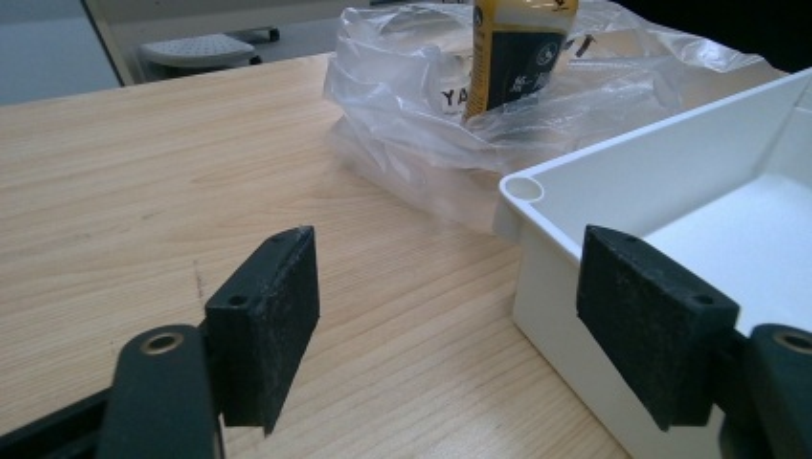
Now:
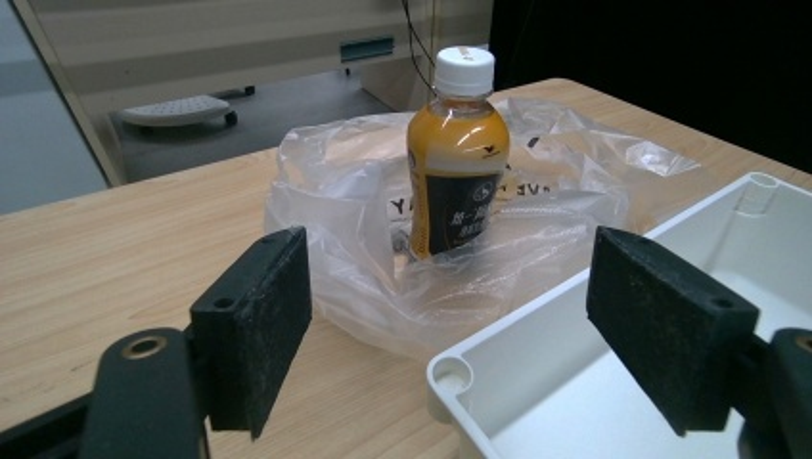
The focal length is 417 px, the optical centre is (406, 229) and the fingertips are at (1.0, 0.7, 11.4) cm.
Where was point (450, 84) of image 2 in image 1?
out of view
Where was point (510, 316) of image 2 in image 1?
[578, 152]
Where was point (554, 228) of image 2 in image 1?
[621, 81]
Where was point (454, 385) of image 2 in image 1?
[527, 196]
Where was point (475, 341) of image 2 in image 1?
[545, 167]
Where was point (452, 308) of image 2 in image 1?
[521, 140]
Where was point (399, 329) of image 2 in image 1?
[468, 154]
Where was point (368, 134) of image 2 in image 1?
[420, 28]
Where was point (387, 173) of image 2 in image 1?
[441, 62]
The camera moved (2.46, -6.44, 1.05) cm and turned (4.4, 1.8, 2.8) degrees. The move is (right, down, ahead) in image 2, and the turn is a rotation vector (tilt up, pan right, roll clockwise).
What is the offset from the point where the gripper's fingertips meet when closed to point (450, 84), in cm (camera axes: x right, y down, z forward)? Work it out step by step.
Same point in image 1: out of view, so can't triangulate
Estimated depth ≈ 20.6 cm
Right of the camera = (x − centre x) × depth / focal length = (450 − 406) × 20.6 / 417 = 2.2 cm
Down from the camera = (y − centre y) × depth / focal length = (84 − 229) × 20.6 / 417 = -7.2 cm
Offset = (right, down, depth) − fingertips = (2.2, -7.2, 20.6) − (1.0, 0.7, 11.4) = (1.2, -7.9, 9.2) cm
If I closed now, would that point be between the fingertips? no
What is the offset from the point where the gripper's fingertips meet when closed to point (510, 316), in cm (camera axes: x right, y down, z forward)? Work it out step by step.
Same point in image 1: (578, 152)
Lens distortion: small
Corrected for the turn = (578, 152) rotated by (-4.4, -1.8, -2.8) degrees = (558, 178)
Parallax in y = 178 − 316 = -138 px
Pixels from centre = 178 − 229 = -51 px
Depth = (focal length × move down − pixels from centre × move ahead) / parallax = (417 × (-6.44) − (-51) × 1.05) / (-138) = (-2685.48 − (-53.55)) / (-138) = -2631.93 / (-138) = 19.1 cm
Right of the camera = (x − centre x) × depth / focal length = (510 − 406) × 19.1 / 417 = 4.8 cm
Down from the camera = (y − centre y) × depth / focal length = (316 − 229) × 19.1 / 417 = 4.0 cm
Offset = (right, down, depth) − fingertips = (4.8, 4.0, 19.1) − (1.0, 0.7, 11.4) = (3.8, 3.3, 7.7) cm
If I closed now, would that point be between the fingertips? no
